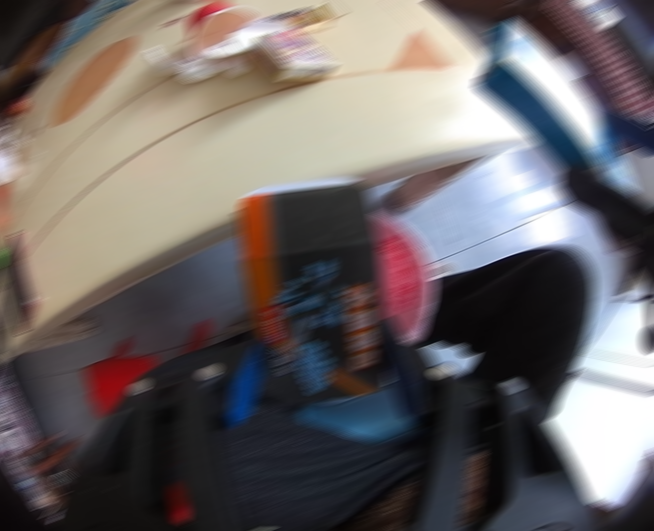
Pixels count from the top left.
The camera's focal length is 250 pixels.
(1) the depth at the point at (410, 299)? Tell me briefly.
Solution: Its depth is about 45.5 cm.
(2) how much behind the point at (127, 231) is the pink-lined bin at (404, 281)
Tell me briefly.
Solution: Around 30.4 cm, I think.
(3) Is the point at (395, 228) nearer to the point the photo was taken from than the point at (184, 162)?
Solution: No.
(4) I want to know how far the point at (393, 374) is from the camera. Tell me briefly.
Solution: Roughly 9.3 cm from the viewpoint.
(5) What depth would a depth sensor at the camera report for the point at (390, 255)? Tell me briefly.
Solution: Looks like 51.2 cm.
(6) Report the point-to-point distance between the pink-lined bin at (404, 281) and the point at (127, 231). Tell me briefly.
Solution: It's about 46.9 cm.
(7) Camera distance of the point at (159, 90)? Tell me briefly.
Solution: The point at (159, 90) sits about 19.7 cm away.
